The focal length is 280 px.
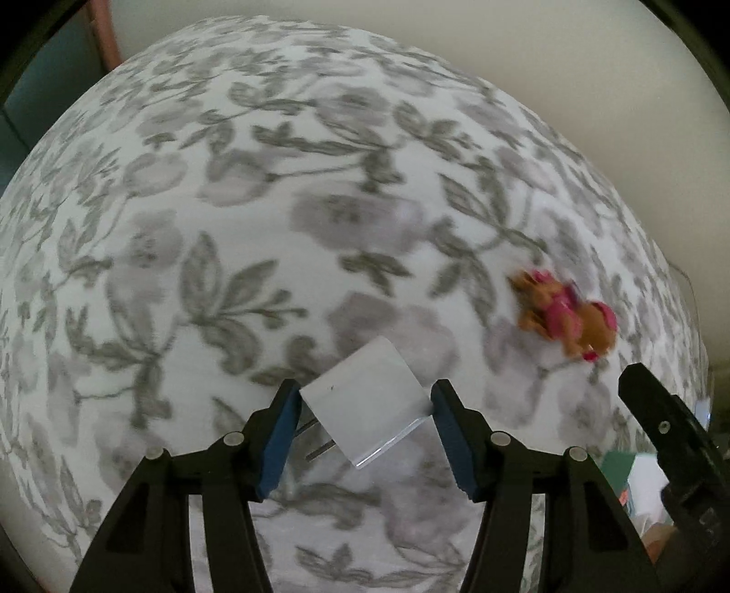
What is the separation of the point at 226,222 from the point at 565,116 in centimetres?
39.6

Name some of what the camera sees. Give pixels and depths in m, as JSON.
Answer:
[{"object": "white plug adapter", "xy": [365, 402], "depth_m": 0.100}]

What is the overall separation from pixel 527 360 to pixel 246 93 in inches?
11.88

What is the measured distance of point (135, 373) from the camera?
0.371 ft

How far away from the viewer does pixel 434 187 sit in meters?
0.168

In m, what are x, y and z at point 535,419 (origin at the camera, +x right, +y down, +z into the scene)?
(0.106, 0.065, 0.140)

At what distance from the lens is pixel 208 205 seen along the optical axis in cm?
14.3

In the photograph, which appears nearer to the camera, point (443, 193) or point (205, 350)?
point (205, 350)

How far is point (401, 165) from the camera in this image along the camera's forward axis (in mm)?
169

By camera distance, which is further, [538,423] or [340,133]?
[340,133]

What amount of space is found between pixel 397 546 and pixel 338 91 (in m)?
0.328

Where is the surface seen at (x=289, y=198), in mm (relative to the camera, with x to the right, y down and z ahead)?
(-43, -67, 151)

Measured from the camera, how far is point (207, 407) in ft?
0.386

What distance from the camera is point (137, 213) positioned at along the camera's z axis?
134 mm

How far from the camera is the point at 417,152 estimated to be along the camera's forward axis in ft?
0.574

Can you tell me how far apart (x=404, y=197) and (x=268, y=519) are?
198 mm

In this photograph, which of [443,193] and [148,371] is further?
[443,193]

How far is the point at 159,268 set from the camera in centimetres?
12.9
